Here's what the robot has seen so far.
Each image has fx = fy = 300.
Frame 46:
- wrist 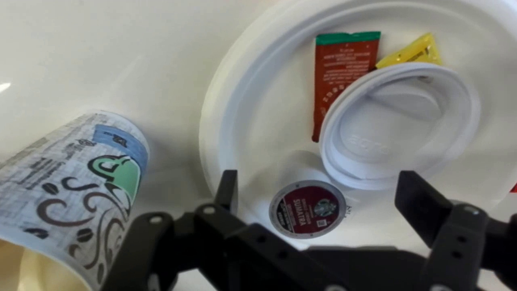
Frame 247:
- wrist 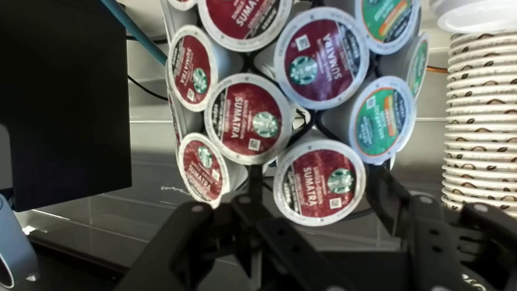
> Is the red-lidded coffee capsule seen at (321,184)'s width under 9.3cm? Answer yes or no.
yes
